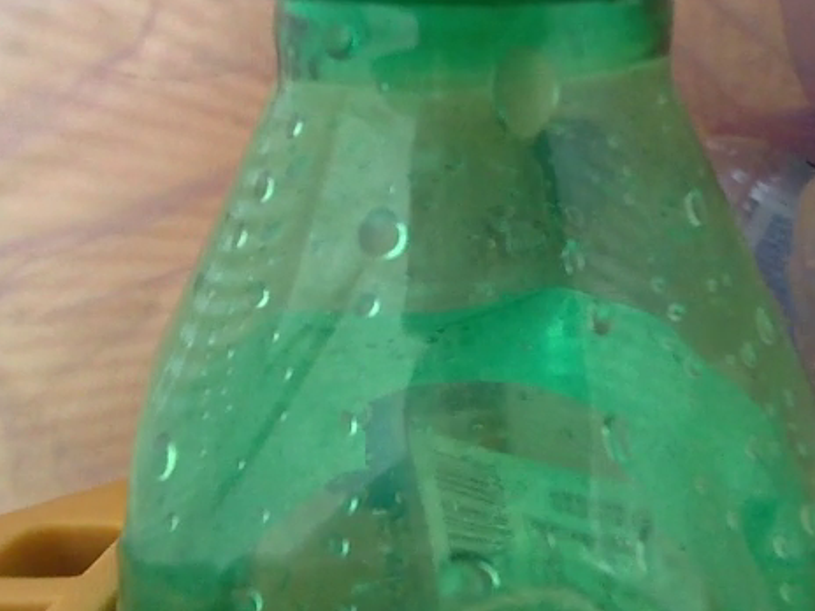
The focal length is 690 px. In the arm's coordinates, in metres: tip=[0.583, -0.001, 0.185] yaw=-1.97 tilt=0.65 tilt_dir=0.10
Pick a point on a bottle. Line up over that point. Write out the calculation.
Bottle: pixel (480, 409)
Going straight down, the gripper lands at: (478, 487)
Error right in the image: about 0.013 m
Error up in the image: about 0.015 m
Image right, in the arm's axes = (cos(yaw), sin(yaw)) = (cos(-1.97), sin(-1.97)) = (-0.389, -0.921)
Image up, in the arm's axes = (-sin(yaw), cos(yaw)) = (0.921, -0.389)
Move = error right * image right + error up * image up = 0.013 * (-0.389, -0.921) + 0.015 * (0.921, -0.389) = (0.009, -0.018) m
Target = tip + move = (0.583, -0.001) + (0.009, -0.018) = (0.592, -0.019) m
Distance to move = sqrt(0.009^2 + (-0.018)^2) = 0.02012 m
Lined up already (within 0.02 m)? 0.02012 >= 0.02, so no
